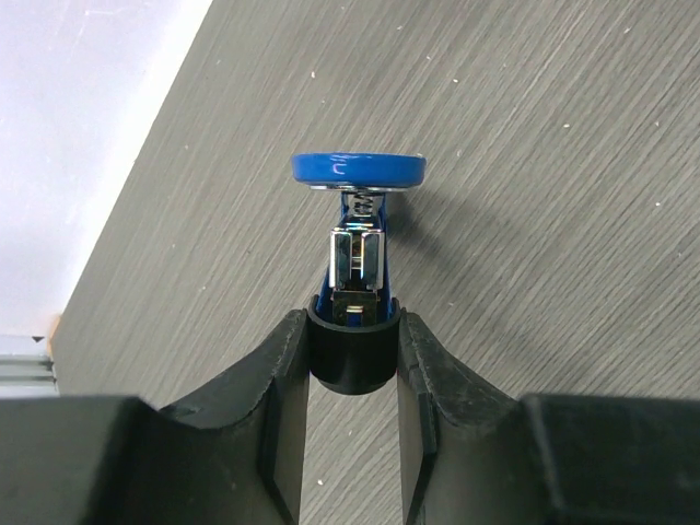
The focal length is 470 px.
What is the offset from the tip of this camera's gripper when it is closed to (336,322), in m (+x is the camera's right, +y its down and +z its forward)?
(-0.004, -0.002, -0.012)

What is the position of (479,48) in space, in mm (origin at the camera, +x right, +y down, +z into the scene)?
(68, -112, 245)

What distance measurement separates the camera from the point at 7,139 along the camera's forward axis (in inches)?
18.77

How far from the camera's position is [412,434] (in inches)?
3.59

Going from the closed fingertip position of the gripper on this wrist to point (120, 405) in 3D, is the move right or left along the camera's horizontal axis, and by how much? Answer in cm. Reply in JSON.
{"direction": "left", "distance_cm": 1.8}

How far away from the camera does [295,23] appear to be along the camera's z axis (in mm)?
364

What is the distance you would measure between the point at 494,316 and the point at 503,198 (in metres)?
0.056

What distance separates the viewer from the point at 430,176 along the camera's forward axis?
0.827 feet

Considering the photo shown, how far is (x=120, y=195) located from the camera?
536 millimetres

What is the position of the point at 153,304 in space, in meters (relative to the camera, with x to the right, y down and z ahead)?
(-0.181, 0.039, 0.437)

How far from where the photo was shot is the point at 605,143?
0.194 meters

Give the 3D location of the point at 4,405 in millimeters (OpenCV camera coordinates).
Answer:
(-25, 10, 34)

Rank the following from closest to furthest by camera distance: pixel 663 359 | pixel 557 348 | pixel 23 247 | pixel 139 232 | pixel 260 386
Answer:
pixel 260 386, pixel 663 359, pixel 557 348, pixel 139 232, pixel 23 247

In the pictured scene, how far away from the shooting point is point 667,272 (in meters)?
0.171

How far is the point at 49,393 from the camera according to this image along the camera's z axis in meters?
0.633

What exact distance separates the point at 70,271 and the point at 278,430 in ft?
2.022

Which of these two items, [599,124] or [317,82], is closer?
[599,124]

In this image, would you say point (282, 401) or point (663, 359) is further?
point (663, 359)

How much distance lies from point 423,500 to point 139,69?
537 mm

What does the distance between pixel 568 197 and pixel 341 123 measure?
0.520 feet

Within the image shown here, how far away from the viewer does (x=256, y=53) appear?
394 mm

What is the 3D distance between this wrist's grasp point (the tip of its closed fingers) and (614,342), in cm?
10.6

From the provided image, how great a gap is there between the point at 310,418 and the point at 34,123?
0.426m

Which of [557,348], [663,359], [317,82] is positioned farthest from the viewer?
[317,82]

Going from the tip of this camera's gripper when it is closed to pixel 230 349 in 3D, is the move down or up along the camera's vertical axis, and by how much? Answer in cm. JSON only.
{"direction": "down", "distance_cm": 4.5}

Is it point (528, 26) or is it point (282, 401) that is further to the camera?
point (528, 26)

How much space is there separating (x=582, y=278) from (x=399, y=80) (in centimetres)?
15.9
